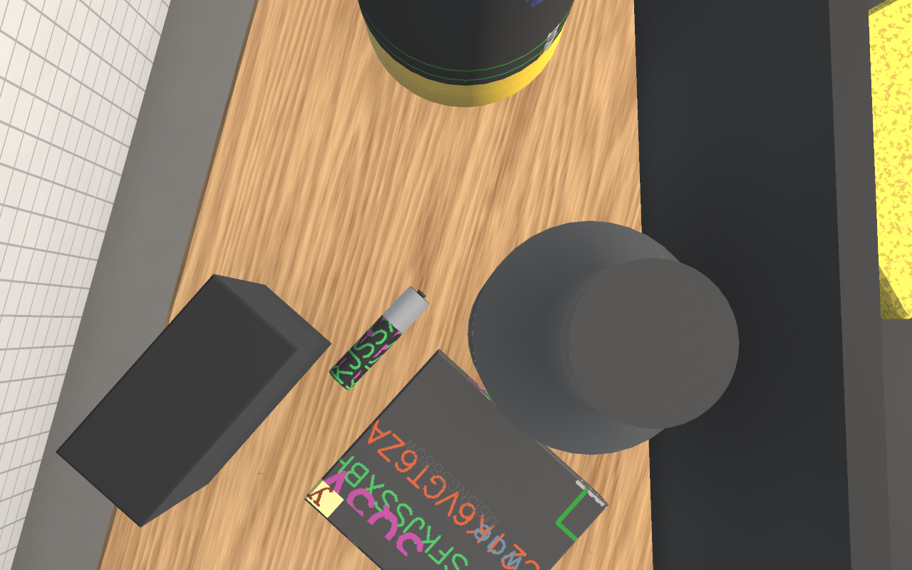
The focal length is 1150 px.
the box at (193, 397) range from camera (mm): 337
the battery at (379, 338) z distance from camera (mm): 422
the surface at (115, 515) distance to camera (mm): 430
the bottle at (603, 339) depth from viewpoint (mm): 202
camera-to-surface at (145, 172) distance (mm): 1270
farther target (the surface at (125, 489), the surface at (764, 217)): surface at (125, 489)
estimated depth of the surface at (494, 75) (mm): 386
